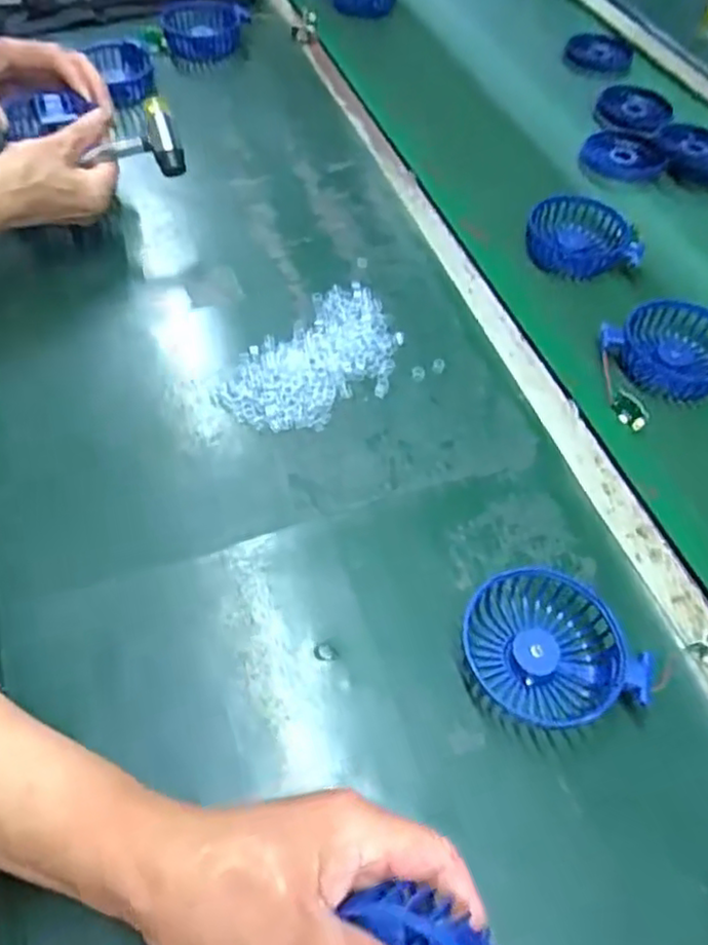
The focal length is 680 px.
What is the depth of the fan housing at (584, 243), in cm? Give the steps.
Edges: (525, 245), (642, 245)
Physical size ≈ 10.9 cm
Size in the image = 642 − 525 = 117 px
Depth = focal length × physical size ÷ size in the image = 680 × 10.9 ÷ 117 = 63.4 cm
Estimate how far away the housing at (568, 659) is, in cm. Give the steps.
Edges: (463, 655), (651, 656)
Physical size ≈ 10.9 cm
Size in the image = √((651 − 463)² + (656 − 655)²) = 188 px
Depth = focal length × physical size ÷ size in the image = 680 × 10.9 ÷ 188 = 39.4 cm
